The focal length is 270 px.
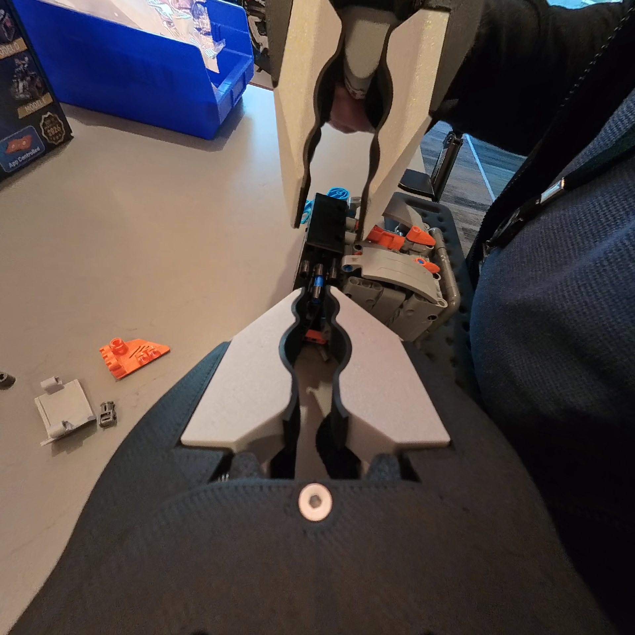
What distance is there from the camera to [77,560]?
1.79 inches

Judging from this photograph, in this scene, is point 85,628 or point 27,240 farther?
point 27,240

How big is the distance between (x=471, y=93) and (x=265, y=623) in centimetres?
34.2

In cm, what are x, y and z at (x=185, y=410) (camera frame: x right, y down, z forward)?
(-3.5, 2.5, 7.1)

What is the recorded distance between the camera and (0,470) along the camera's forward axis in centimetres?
15.8

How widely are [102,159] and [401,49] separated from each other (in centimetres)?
36.1

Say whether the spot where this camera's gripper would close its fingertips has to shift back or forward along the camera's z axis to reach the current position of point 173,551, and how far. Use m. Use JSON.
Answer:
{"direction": "back", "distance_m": 0.108}

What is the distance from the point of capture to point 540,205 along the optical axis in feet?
0.589

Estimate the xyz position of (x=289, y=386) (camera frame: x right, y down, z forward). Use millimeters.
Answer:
(-8, 20, 77)

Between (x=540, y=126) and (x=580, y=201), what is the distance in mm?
167

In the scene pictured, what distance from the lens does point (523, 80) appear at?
0.228 metres

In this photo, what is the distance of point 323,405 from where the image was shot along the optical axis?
0.217m

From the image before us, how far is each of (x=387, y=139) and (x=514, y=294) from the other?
0.126 metres

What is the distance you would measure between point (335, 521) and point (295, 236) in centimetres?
30.1

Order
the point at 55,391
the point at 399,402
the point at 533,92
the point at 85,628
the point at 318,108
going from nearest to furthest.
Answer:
the point at 85,628, the point at 399,402, the point at 318,108, the point at 55,391, the point at 533,92

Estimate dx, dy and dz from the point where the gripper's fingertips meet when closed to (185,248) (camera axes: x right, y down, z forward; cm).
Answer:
(-13.5, -5.5, 12.1)

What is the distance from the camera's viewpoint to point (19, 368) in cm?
18.7

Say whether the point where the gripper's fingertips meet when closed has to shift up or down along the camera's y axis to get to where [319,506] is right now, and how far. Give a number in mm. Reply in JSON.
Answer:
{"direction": "down", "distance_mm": 52}

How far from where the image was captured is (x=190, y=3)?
398 millimetres

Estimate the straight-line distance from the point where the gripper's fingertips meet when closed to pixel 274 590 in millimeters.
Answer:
125

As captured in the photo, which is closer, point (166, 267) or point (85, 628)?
point (85, 628)

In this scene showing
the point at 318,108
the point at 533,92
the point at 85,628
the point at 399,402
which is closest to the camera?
the point at 85,628

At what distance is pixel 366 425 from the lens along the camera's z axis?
0.219 ft

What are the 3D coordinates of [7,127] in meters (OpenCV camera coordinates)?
(-0.302, -0.185, 0.259)

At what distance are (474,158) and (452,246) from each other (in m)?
3.604

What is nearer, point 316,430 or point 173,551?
point 173,551

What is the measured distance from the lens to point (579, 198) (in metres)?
0.154
